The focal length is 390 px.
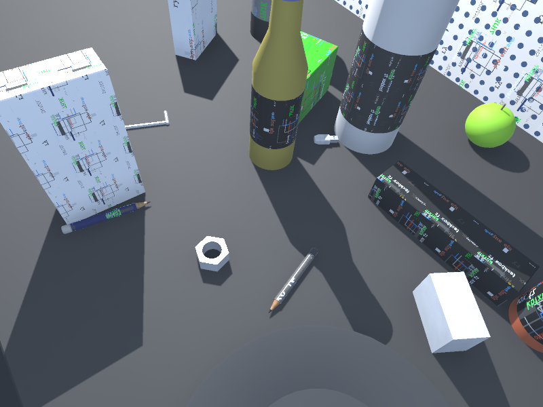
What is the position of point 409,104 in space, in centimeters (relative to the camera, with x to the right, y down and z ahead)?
(17.4, -12.5, 48.6)

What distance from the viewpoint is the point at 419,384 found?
354 millimetres

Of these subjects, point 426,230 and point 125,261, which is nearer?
point 125,261

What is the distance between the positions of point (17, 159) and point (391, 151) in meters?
0.494

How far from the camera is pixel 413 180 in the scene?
0.465 metres

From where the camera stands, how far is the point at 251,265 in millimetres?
427

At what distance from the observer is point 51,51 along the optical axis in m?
0.617

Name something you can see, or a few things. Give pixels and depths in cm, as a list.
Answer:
- box (70,132): 35.3 cm
- nut (208,245): 42.6 cm
- pen (102,217): 43.8 cm

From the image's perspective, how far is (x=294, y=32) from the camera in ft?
1.216

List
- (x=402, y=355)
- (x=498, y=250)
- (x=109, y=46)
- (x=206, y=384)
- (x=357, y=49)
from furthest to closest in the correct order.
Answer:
1. (x=109, y=46)
2. (x=357, y=49)
3. (x=498, y=250)
4. (x=402, y=355)
5. (x=206, y=384)

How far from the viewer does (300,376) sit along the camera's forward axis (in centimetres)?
35.7

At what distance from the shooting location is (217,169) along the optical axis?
0.502 meters

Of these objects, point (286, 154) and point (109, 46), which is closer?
point (286, 154)

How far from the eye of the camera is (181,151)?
0.516 m

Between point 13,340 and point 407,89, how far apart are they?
49.0 centimetres

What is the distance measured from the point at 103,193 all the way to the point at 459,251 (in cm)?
39.9

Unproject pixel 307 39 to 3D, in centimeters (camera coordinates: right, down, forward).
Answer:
(5.2, -23.7, 55.7)

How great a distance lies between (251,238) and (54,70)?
0.827 feet
